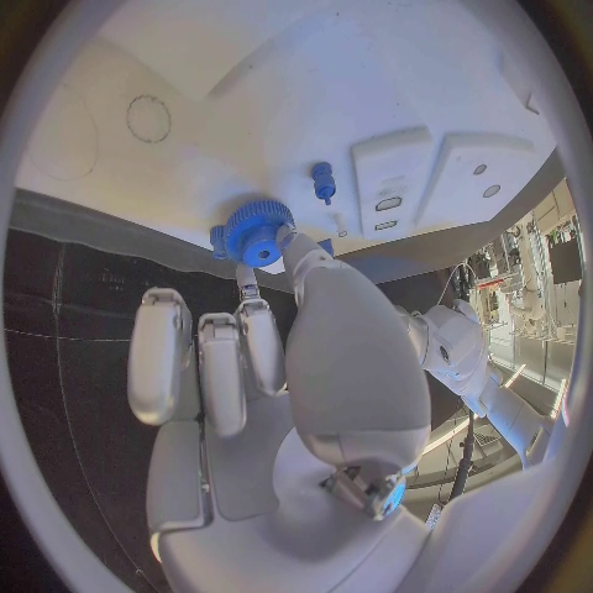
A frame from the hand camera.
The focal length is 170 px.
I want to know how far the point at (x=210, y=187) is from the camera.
About 0.096 meters.
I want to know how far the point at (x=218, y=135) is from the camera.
About 0.064 meters.
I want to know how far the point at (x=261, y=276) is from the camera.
About 0.298 meters.
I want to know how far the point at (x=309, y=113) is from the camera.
About 0.061 meters.
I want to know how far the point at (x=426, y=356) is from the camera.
About 0.180 meters.
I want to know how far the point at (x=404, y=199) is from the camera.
About 0.114 meters.
